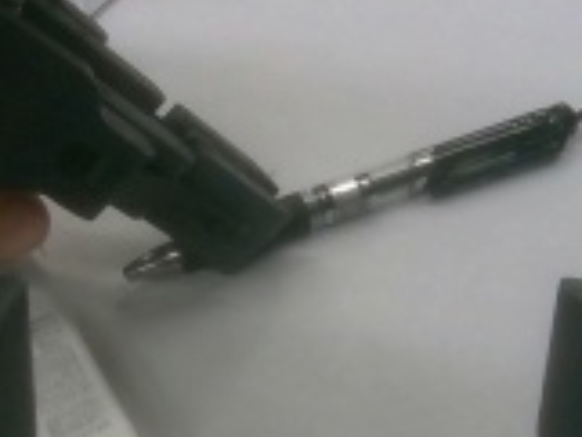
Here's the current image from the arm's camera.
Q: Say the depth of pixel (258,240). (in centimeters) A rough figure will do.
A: 21
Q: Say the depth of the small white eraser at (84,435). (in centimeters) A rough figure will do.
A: 16
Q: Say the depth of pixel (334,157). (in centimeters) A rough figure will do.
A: 26
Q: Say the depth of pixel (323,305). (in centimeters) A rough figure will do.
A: 21
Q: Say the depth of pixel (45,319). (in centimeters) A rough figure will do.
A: 18
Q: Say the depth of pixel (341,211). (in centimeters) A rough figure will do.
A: 23
